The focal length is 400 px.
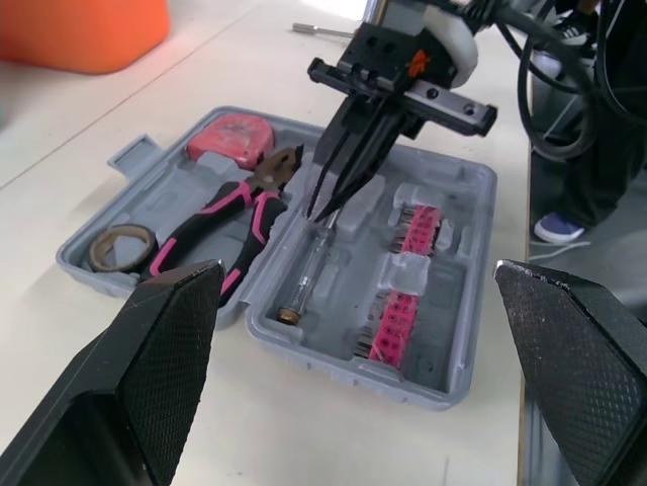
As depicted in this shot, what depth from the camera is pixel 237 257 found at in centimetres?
25.1

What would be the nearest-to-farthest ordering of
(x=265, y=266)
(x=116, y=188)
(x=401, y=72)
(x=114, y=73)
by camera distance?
1. (x=401, y=72)
2. (x=265, y=266)
3. (x=116, y=188)
4. (x=114, y=73)

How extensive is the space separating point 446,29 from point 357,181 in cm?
8.3

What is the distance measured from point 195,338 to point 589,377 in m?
0.073

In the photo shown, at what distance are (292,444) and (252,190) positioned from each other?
167 millimetres

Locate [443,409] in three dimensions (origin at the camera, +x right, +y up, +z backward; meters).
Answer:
(0.056, -0.079, -0.187)

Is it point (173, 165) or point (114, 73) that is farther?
point (114, 73)

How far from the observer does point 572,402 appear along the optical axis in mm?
71

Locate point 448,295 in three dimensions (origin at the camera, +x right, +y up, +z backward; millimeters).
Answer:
(74, -32, -239)

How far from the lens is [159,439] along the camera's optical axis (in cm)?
6.6

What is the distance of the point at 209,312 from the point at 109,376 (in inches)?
1.33

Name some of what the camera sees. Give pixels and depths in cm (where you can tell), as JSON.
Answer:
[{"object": "tool case", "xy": [340, 305], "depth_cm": 23.3}, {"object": "clear-bodied tester", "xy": [306, 273]}]

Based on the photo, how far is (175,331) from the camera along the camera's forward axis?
0.071 m

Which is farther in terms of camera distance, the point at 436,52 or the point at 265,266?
the point at 265,266

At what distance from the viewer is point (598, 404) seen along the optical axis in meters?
0.064

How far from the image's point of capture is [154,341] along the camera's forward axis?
64mm

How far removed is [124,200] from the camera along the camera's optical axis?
0.271m

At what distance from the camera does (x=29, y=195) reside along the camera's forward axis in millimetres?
289
